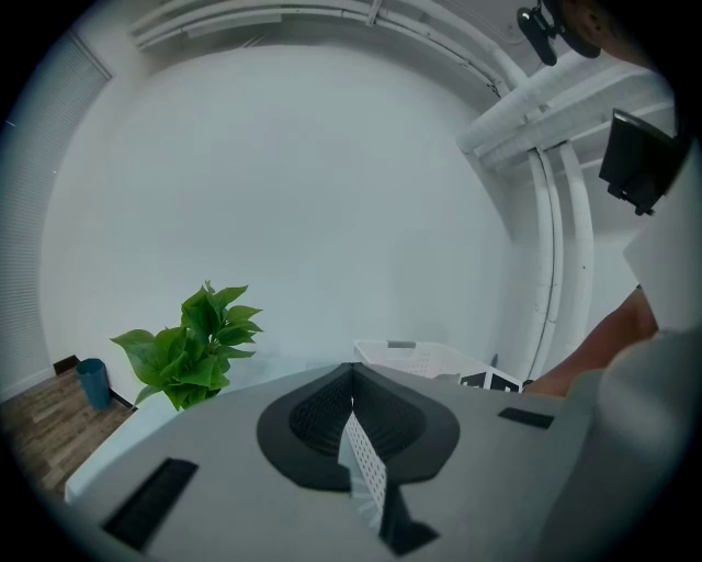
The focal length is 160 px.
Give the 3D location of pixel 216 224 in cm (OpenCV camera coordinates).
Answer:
(-49.4, -21.5, 49.0)

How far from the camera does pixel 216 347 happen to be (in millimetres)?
237

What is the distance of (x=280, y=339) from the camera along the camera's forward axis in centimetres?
55.9

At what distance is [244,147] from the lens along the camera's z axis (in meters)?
0.489

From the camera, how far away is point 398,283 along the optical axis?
0.652m

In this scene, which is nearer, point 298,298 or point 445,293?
point 298,298

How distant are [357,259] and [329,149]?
1.553ft

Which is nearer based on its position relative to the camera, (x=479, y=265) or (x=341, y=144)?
(x=341, y=144)

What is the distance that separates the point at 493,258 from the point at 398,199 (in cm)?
69.0

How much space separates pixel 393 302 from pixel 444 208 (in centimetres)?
52.5

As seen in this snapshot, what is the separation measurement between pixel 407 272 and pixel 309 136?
2.318 feet

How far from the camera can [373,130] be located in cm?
60.1

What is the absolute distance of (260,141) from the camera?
1.648 feet

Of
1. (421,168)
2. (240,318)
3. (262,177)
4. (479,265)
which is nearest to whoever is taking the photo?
(240,318)

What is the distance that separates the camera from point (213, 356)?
0.719 ft

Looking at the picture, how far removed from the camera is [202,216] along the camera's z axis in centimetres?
47.4

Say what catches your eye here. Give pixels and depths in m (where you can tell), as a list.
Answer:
- leafy green plant [188,350]
- small teal container [93,383]
- white perforated laundry basket [422,355]: 0.381 m

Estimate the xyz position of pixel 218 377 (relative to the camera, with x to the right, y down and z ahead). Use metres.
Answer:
(-0.215, 0.154, 0.205)
